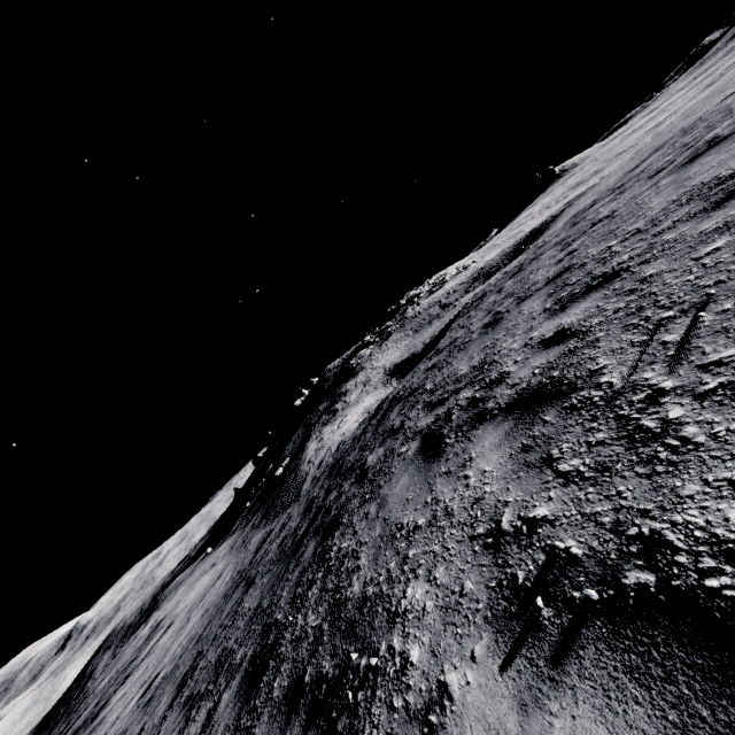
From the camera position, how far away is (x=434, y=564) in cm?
254

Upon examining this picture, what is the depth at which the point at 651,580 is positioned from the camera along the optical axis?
53.9 inches

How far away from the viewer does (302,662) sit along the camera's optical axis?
3.14 m

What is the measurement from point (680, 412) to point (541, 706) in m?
1.51

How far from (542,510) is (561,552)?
41 centimetres

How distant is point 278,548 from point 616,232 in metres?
9.50

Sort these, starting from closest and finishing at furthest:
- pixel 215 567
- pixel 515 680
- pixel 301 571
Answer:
pixel 515 680 → pixel 301 571 → pixel 215 567

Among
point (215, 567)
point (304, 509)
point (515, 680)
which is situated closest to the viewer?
point (515, 680)

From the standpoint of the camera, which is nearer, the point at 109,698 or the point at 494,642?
the point at 494,642

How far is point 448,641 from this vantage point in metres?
1.90

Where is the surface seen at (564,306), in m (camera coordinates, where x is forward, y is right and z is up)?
(4.85, 2.60, 0.81)

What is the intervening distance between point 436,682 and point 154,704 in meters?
8.78

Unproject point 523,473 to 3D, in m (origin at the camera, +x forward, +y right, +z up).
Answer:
(2.57, 1.09, -0.74)

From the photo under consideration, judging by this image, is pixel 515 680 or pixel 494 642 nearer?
pixel 515 680

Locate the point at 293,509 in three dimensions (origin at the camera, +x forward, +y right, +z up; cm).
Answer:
(1253, -253, -484)

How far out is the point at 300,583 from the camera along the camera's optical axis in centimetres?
502

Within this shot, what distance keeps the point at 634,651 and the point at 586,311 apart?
11.7ft

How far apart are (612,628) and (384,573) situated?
2.00 m

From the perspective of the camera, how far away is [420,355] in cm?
2288

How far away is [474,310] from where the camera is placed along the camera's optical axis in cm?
1140

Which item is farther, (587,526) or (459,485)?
(459,485)

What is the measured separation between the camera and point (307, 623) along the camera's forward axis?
147 inches

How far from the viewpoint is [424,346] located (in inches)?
933
